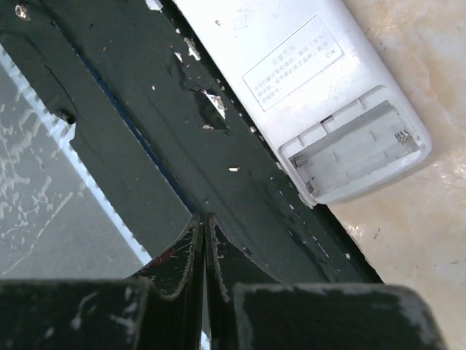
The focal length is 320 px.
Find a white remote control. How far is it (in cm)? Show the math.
Location: (314, 84)
Opposite edges: (247, 110), (364, 34)
Span in the image = √((364 - 247)² + (110 - 34)²) = 140 px
Physical span ≈ 5.3 cm
Distance = focal length · physical span / span in the image = 320 · 5.3 / 140 = 12.1 cm
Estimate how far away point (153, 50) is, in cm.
17.3
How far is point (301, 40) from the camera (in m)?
0.122
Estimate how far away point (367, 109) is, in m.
0.121
